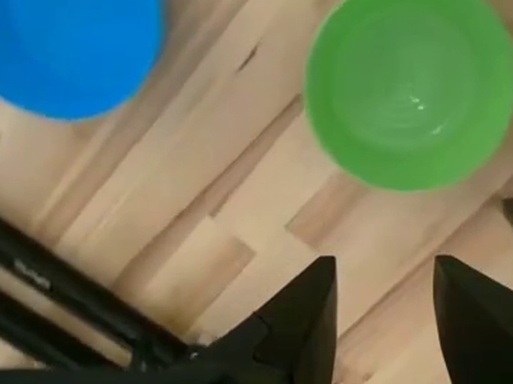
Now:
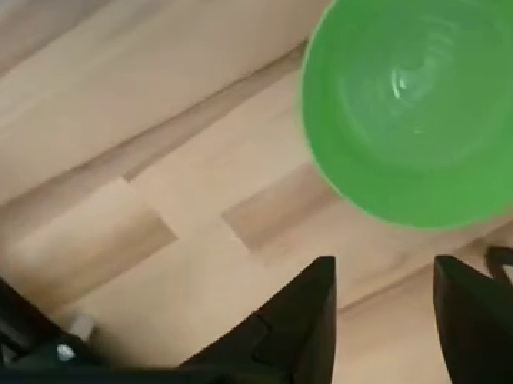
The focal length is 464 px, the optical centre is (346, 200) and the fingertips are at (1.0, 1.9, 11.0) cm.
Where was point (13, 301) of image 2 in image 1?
[155, 329]
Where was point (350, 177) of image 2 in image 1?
[370, 169]
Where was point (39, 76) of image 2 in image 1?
[140, 160]
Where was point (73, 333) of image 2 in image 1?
[199, 346]
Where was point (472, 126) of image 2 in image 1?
[449, 106]
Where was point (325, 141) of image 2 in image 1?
[343, 150]
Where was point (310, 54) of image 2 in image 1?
[308, 89]
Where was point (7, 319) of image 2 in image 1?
[158, 344]
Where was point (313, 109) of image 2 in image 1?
[325, 130]
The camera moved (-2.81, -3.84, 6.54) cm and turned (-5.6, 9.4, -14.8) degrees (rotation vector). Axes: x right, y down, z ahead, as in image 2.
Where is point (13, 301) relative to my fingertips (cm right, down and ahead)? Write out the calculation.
In image 1: (155, 329)
Lens distortion: small
Without the rotation = (155, 329) rotated by (5.6, -9.4, 14.8) degrees = (40, 225)
Parallax in y = 225 - 301 = -76 px
Pixels from centre = 225 - 200 = 25 px
Depth = (focal length × move down - pixels from centre × move ahead) / parallax = (464 × (-3.84) - 25 × 6.54) / (-76) = (-1781.76 - 163.5) / (-76) = -1945.26 / (-76) = 25.6 cm
Right of the camera ≈ -18.7 cm
Down from the camera ≈ 5.7 cm
From the fingertips = (right, down, depth) - fingertips = (-18.7, 5.7, 25.6) - (1.0, 1.9, 11.0) = (-19.7, 3.8, 14.6) cm
Would the fingertips close on that exact spot? no
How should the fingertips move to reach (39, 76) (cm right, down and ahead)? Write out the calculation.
In image 1: (140, 160)
Lens distortion: small
Without the rotation = (140, 160) rotated by (5.6, -9.4, 14.8) degrees = (62, 40)
Parallax in y = 40 - 76 = -36 px
Pixels from centre = 40 - 200 = -160 px
Depth = (focal length × move down - pixels from centre × move ahead) / parallax = (464 × (-3.84) - (-160) × 6.54) / (-36) = (-1781.76 - (-1046.4)) / (-36) = -735.36 / (-36) = 20.4 cm
Right of the camera ≈ -13.7 cm
Down from the camera ≈ -5.5 cm
From the fingertips = (right, down, depth) - fingertips = (-13.7, -5.5, 20.4) - (1.0, 1.9, 11.0) = (-14.7, -7.4, 9.4) cm
Would the fingertips close on that exact spot? no
